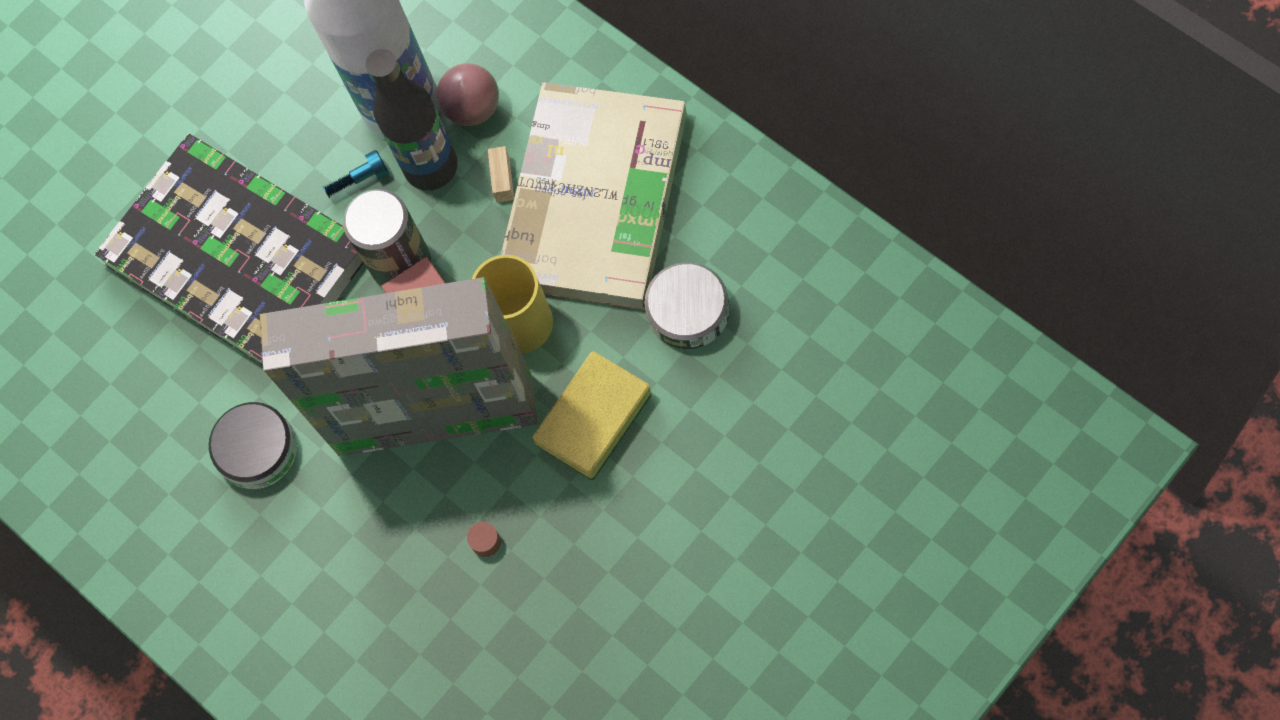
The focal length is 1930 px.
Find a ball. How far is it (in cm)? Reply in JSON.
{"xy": [467, 94], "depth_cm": 203.1}
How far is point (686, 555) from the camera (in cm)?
190.5
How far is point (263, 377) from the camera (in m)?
2.015
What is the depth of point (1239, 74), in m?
1.617
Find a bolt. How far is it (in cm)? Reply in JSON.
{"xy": [359, 174], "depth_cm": 205.8}
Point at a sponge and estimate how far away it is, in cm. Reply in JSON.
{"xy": [592, 415], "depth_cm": 193.4}
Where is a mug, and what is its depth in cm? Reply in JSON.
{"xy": [514, 294], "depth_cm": 201.2}
